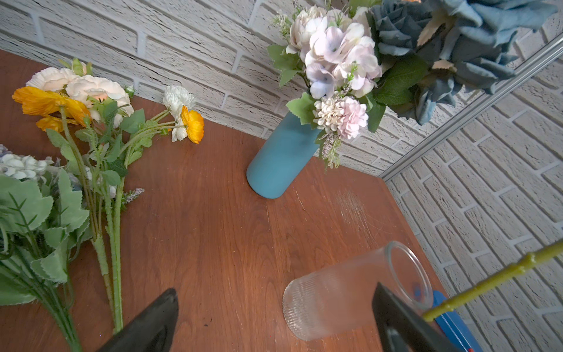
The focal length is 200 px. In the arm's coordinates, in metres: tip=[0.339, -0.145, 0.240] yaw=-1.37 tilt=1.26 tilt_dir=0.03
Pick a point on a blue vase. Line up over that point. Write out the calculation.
Blue vase: pixel (280, 160)
Where the gripper would land: (186, 350)
Gap right in the image ≈ 0.074 m
Gap up in the image ≈ 0.255 m
Image right, in the arm's axes = (cos(yaw), sin(yaw)) = (cos(-1.37), sin(-1.37)) = (0.199, -0.980)
Image up, in the arm's axes = (-sin(yaw), cos(yaw)) = (0.980, 0.199)
Move = gap right × image right + gap up × image up = 0.074 × (0.199, -0.980) + 0.255 × (0.980, 0.199) = (0.265, -0.022) m
Target = tip + move = (0.339, -0.145) + (0.265, -0.022) = (0.604, -0.167) m
Length of the move = √(0.265² + (-0.022)²) = 0.266 m
Already lined up (within 0.02 m)? 0.266 ≥ 0.02, so no
